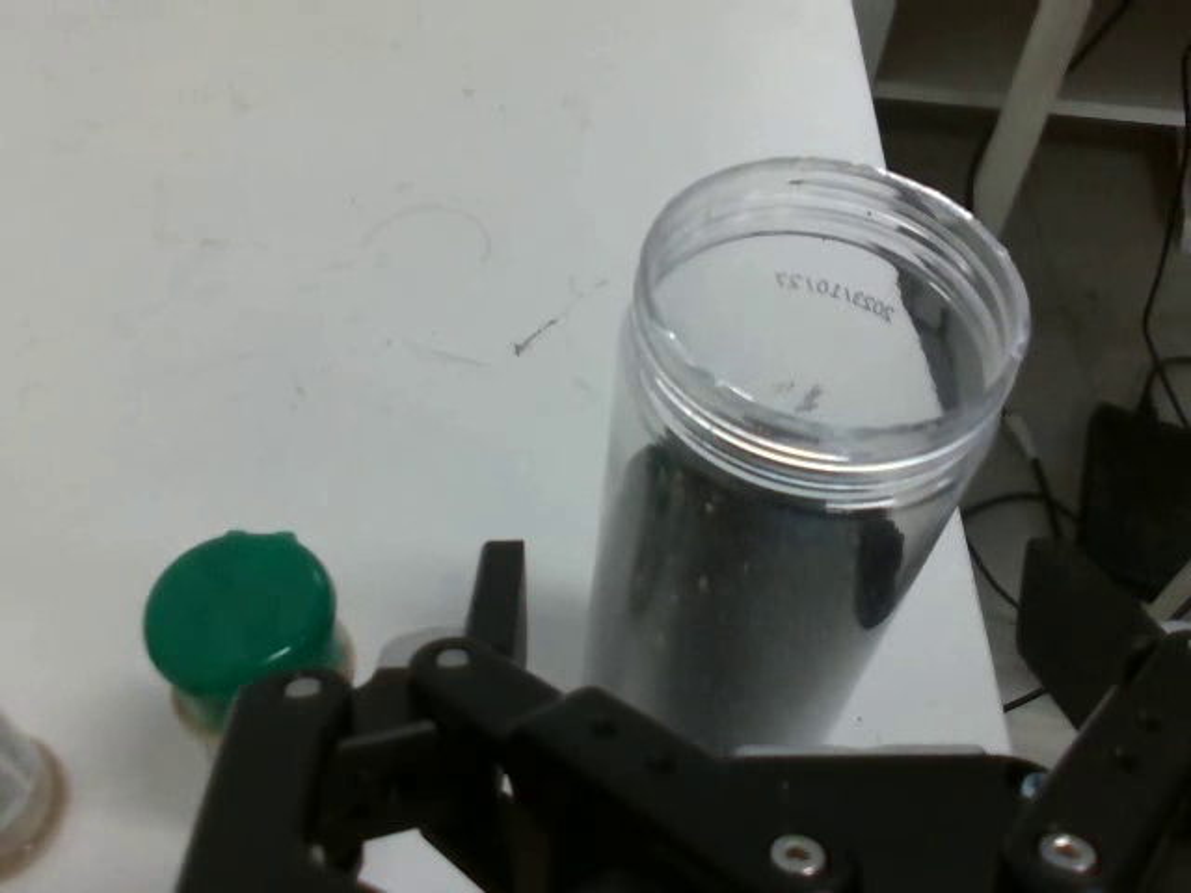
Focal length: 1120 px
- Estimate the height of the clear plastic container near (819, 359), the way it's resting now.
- About 6.9 inches
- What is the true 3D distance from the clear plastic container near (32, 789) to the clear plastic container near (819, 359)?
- About 8.5 inches
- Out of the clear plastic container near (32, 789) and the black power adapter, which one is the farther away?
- The black power adapter
